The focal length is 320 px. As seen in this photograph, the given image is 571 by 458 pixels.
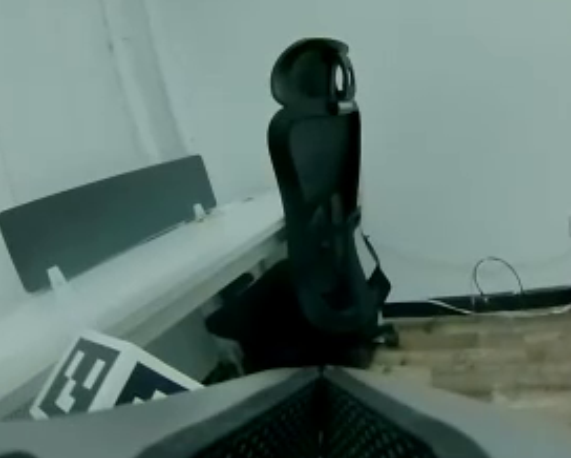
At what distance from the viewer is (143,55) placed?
124.5cm

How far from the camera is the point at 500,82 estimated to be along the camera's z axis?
35.33 inches

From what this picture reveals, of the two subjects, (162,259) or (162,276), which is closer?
(162,276)

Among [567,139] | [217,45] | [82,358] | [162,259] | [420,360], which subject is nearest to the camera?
[82,358]

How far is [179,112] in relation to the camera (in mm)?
1342

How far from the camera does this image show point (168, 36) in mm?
1324

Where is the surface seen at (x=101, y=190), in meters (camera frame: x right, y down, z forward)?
(-0.605, -0.123, 0.983)

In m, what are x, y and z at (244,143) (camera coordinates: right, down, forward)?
(-0.191, -0.386, 1.423)

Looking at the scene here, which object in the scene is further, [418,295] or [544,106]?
[418,295]

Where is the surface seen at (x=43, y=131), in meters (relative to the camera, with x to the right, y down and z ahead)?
(-0.835, -0.322, 0.940)

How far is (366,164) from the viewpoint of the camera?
123.2cm

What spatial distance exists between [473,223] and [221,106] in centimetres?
120.8

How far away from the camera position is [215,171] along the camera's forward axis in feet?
4.955

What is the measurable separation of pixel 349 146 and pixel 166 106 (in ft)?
2.838

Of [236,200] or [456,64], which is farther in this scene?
[236,200]

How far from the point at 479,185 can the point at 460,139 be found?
0.633 feet

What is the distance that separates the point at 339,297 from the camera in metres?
0.880

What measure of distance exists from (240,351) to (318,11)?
1.468 metres

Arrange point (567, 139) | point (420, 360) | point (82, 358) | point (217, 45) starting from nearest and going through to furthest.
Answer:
point (82, 358)
point (567, 139)
point (420, 360)
point (217, 45)

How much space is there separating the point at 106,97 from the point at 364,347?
1.501 meters

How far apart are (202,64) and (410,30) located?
0.926 m

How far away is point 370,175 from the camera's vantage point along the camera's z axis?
4.066ft

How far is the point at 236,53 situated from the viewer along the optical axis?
128.8cm
